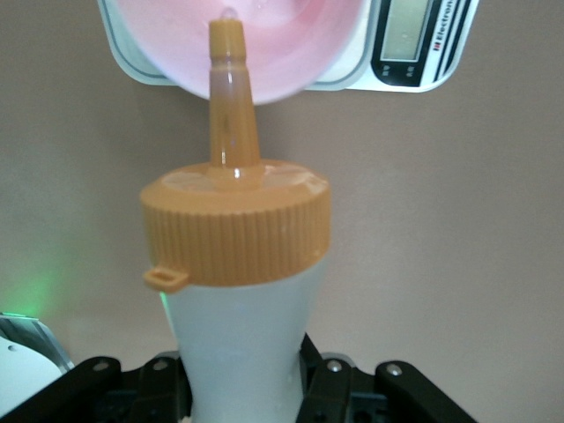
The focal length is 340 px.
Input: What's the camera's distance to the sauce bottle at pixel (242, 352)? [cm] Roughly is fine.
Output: 9 cm
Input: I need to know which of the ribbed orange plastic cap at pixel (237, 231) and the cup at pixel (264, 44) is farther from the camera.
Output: the cup
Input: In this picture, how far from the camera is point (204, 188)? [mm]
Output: 97 mm
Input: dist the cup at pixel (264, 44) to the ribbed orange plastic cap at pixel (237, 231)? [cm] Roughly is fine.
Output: 14 cm
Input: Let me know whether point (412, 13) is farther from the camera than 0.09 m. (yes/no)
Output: yes
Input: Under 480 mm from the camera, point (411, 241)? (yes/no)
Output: yes
